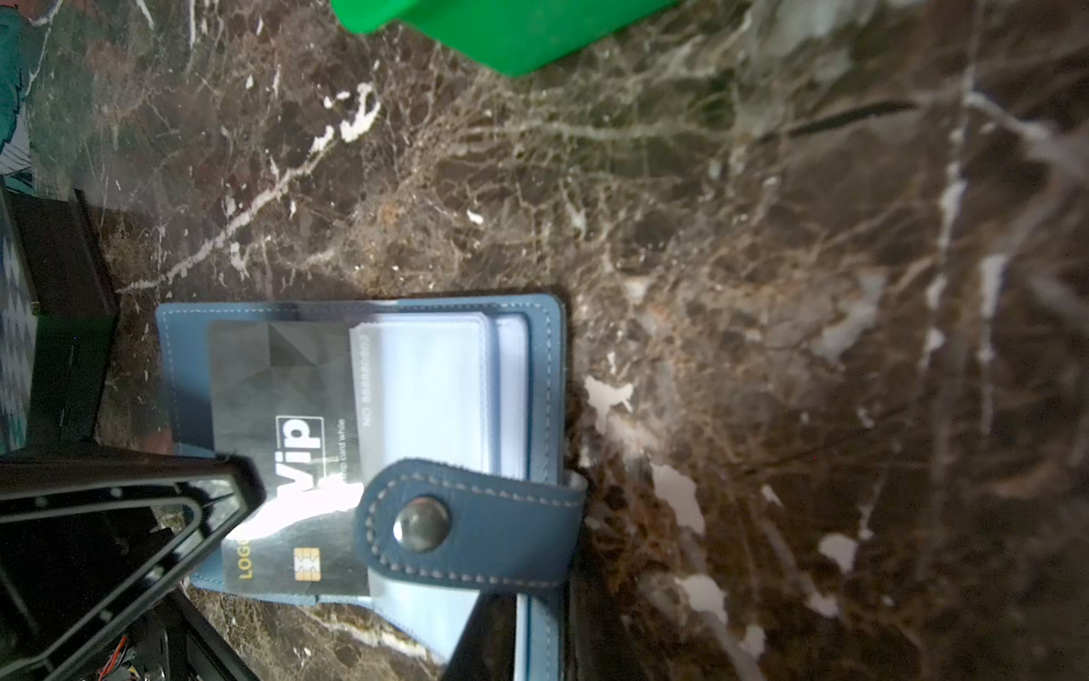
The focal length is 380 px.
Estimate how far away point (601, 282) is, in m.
0.088
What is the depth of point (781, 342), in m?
0.071
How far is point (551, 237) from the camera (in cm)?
9.4
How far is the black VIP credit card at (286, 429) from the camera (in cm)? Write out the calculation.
True span ~ 8.4 cm
Endpoints: (279, 321), (298, 593)
Span in the image = sqrt((298 - 279)**2 + (593 - 321)**2) = 273 px
Depth = focal length * true span / span in the image = 380 * 8.4 / 273 = 11.7 cm
